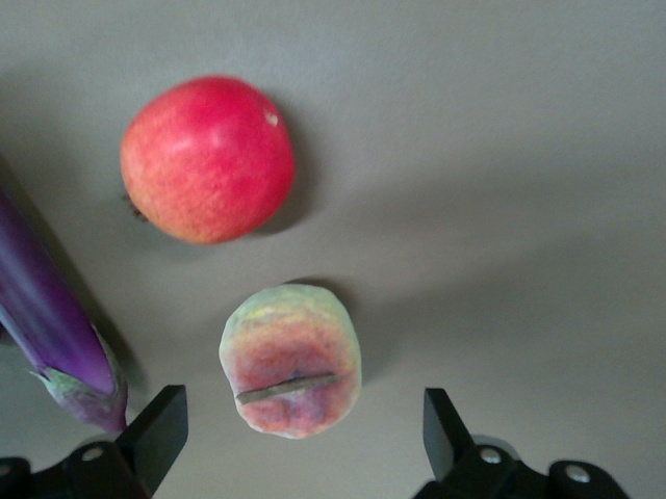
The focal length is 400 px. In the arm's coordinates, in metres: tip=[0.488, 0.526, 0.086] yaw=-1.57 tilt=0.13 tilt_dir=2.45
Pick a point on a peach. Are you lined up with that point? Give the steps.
Peach: at (289, 352)
Spot straight below the gripper: (316, 368)
Error right in the image ≈ -0.011 m
Error up in the image ≈ 0.008 m
Image right, in the arm's axes = (cos(yaw), sin(yaw)) = (cos(-1.57), sin(-1.57)) = (0.001, -1.000)
Image up, in the arm's axes = (-sin(yaw), cos(yaw)) = (1.000, 0.001)
Move = error right · image right + error up · image up = -0.011 · (0.001, -1.000) + 0.008 · (1.000, 0.001) = (0.008, 0.011) m
New position = tip + move = (0.488, 0.526) + (0.008, 0.011) = (0.496, 0.537) m
Length of the move = √(0.008² + 0.011²) = 0.014 m
Lined up (within 0.02 m)? 0.014 < 0.02, so yes
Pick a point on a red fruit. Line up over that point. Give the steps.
Red fruit: at (206, 158)
Spot straight below the gripper: (316, 368)
Error right in the image ≈ -0.039 m
Error up in the image ≈ 0.095 m
Image right, in the arm's axes = (cos(yaw), sin(yaw)) = (cos(-1.57), sin(-1.57)) = (0.001, -1.000)
Image up, in the arm's axes = (-sin(yaw), cos(yaw)) = (1.000, 0.001)
Move = error right · image right + error up · image up = -0.039 · (0.001, -1.000) + 0.095 · (1.000, 0.001) = (0.095, 0.039) m
New position = tip + move = (0.488, 0.526) + (0.095, 0.039) = (0.583, 0.565) m
Length of the move = √(0.095² + 0.039²) = 0.103 m
Already lined up (within 0.02 m)? 0.103 ≥ 0.02, so no
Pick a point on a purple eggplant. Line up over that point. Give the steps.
Purple eggplant: at (43, 316)
Spot straight below the gripper: (316, 368)
Error right in the image ≈ -0.154 m
Error up in the image ≈ 0.013 m
Image right, in the arm's axes = (cos(yaw), sin(yaw)) = (cos(-1.57), sin(-1.57)) = (0.001, -1.000)
Image up, in the arm's axes = (-sin(yaw), cos(yaw)) = (1.000, 0.001)
Move = error right · image right + error up · image up = -0.154 · (0.001, -1.000) + 0.013 · (1.000, 0.001) = (0.013, 0.154) m
New position = tip + move = (0.488, 0.526) + (0.013, 0.154) = (0.501, 0.680) m
Length of the move = √(0.013² + 0.154²) = 0.155 m
Already lined up (within 0.02 m)? 0.155 ≥ 0.02, so no
